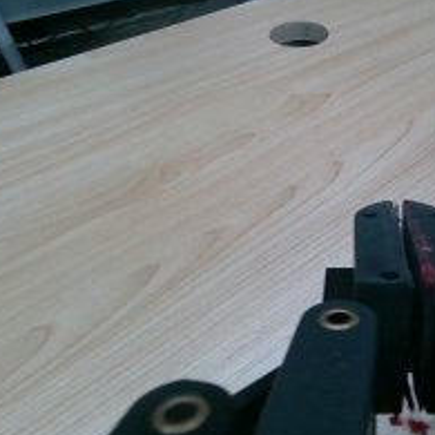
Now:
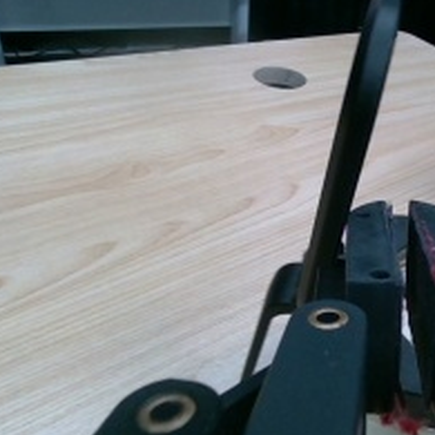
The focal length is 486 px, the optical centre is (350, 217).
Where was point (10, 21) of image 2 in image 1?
[15, 10]
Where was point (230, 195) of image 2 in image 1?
[270, 186]
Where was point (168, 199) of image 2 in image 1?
[205, 203]
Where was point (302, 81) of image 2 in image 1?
[324, 34]
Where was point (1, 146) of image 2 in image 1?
[21, 170]
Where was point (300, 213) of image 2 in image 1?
[349, 195]
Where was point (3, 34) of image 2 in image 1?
[12, 26]
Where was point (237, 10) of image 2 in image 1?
out of view
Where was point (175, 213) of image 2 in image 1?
[214, 218]
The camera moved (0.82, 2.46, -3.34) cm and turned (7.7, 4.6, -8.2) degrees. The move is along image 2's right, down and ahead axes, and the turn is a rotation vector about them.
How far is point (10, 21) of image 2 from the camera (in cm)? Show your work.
In image 1: (15, 10)
Lens distortion: too large to triangulate
Depth by eye ≈ 131.9 cm
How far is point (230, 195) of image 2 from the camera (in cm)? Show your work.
In image 1: (270, 186)
Lens distortion: small
Corrected for the turn = (270, 186) rotated by (-7.7, -4.6, 8.2) degrees = (230, 237)
Disparity in y = 237 − 195 = 42 px
Pixels from centre = 237 − 217 = 20 px
Depth = (focal length × move down − pixels from centre × move ahead) / disparity = (486 × 2.46 − 20 × (-3.34)) / 42 = (1195.56 − (-66.8)) / 42 = 1262.36 / 42 = 30.1 cm
